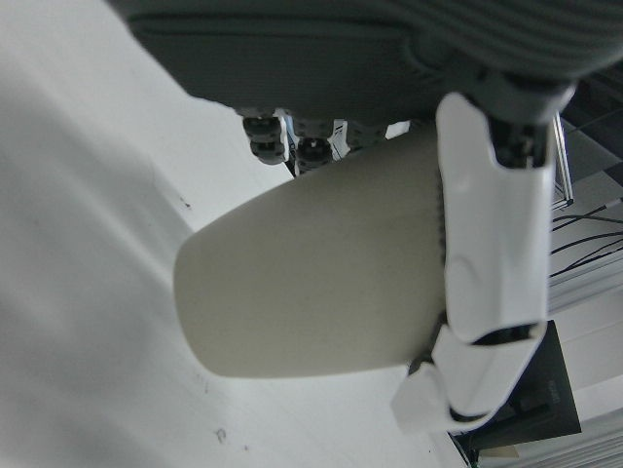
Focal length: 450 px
### What's the distance between pixel [5, 426] and pixel [528, 253], in cm?
14.0 centimetres

### Please report the distance between the lens and pixel [528, 253]. (in cm)
7.7 centimetres

### Okay, pixel [77, 34] versus pixel [453, 127]: which one's closer to the camera?
Pixel [453, 127]

### Would you say pixel [93, 203] is behind pixel [5, 426], depth-wise, from the camera's view? Answer yes or no.
Yes

### Check whether the distance from the camera to pixel [484, 402] exceeds 5 centimetres. Answer yes or no.
Yes

### Please report the distance between the lens and pixel [253, 72]. (in cm)
8.5 centimetres

